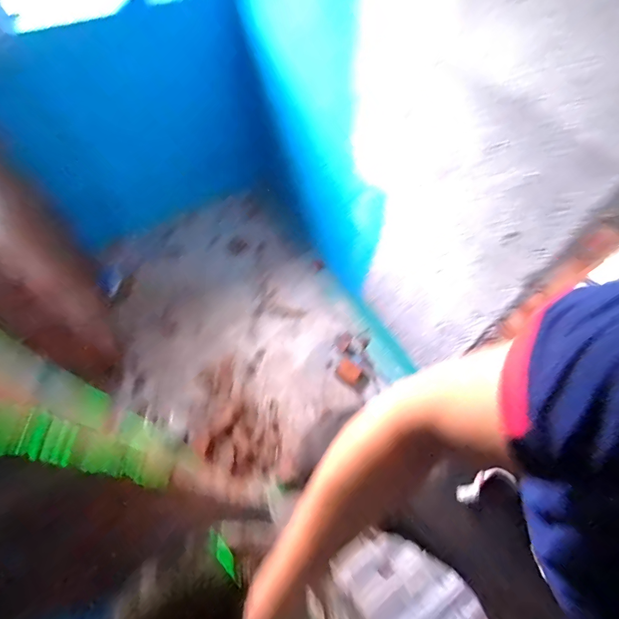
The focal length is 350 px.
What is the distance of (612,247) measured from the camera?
620 mm

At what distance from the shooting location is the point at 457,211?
93.6 cm

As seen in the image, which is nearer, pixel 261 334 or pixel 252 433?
pixel 252 433

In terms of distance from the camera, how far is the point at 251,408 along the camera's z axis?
1.59 m

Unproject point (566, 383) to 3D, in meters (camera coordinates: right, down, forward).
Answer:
(0.147, 0.043, 0.199)

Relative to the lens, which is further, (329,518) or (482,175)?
(482,175)

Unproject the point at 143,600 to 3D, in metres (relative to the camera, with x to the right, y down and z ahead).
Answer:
(-0.200, 0.351, 0.420)

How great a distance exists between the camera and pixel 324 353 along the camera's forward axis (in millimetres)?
1780

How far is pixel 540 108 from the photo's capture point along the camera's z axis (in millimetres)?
642

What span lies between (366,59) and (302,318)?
1149mm

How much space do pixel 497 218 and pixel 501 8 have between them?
0.41 m

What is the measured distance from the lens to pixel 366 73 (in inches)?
40.48

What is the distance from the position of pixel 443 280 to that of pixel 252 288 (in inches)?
41.56

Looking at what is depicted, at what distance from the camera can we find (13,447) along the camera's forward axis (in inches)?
7.60

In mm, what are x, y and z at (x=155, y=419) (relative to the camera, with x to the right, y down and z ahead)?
(-644, 460, 1454)

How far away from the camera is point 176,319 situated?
1778 millimetres

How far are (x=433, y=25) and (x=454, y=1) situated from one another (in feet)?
0.21

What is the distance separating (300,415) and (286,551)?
4.363 ft

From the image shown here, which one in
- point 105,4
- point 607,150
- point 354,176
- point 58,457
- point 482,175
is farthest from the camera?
point 105,4

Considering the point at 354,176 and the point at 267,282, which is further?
the point at 267,282

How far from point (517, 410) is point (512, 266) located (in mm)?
786

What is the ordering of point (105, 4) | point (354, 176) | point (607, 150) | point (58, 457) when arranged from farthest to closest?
point (105, 4)
point (354, 176)
point (607, 150)
point (58, 457)

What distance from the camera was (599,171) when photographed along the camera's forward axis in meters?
0.62
